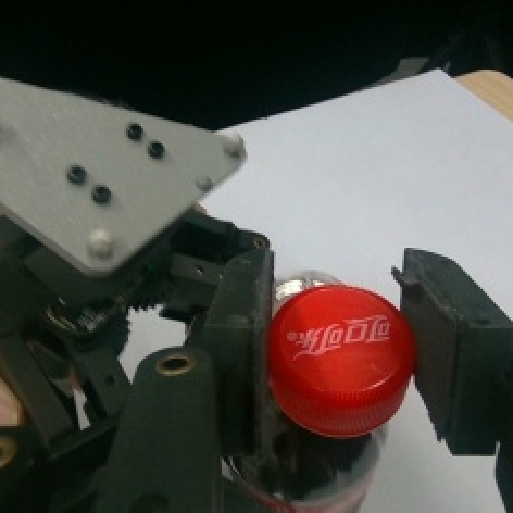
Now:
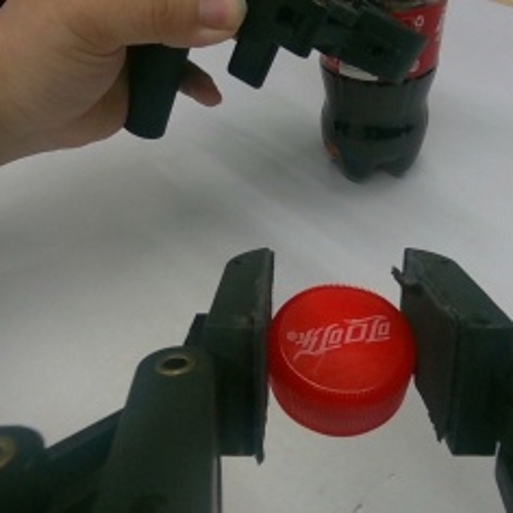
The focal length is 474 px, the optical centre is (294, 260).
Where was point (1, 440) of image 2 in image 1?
on the gripper
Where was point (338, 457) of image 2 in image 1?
out of view
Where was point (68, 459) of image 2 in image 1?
on the gripper
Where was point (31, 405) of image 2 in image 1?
out of view
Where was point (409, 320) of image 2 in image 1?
on the gripper
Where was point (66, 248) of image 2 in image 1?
hidden
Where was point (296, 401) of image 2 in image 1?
on the gripper
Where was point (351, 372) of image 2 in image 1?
moved
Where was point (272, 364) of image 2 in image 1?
on the gripper
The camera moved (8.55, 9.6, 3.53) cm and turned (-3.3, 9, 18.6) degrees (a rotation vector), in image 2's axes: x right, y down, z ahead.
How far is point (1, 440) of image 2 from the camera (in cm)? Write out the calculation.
Same point in image 1: it moves with the camera, so can't triangulate
Depth ≈ 5.8 cm
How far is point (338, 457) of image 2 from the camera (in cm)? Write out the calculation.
Same point in image 1: out of view, so can't triangulate
Depth ≈ 19.8 cm
